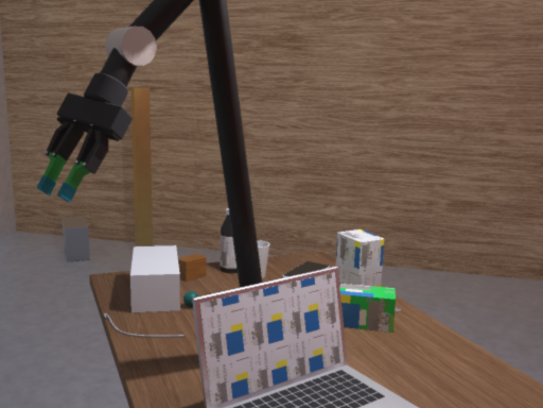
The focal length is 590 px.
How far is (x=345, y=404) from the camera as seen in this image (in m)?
1.005

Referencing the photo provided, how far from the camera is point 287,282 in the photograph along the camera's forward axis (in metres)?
1.065

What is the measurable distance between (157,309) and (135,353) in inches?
8.36

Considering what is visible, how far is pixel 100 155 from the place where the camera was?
2.917 feet

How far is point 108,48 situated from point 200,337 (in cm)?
49.4

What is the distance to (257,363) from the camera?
102.1 cm

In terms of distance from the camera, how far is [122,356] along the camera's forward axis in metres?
1.166

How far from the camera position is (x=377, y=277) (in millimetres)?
1476

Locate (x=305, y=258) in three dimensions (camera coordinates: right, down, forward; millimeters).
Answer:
(106, 169, 1825)

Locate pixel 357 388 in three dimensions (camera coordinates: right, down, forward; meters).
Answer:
(0.154, 0.328, 1.056)

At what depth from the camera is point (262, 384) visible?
1026 mm

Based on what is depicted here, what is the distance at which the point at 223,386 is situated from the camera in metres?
0.980

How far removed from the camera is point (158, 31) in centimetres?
94.8

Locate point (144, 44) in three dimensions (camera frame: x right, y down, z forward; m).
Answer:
(-0.202, -0.254, 0.934)

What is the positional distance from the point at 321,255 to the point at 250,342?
2.862 feet

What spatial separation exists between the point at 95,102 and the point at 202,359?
444mm
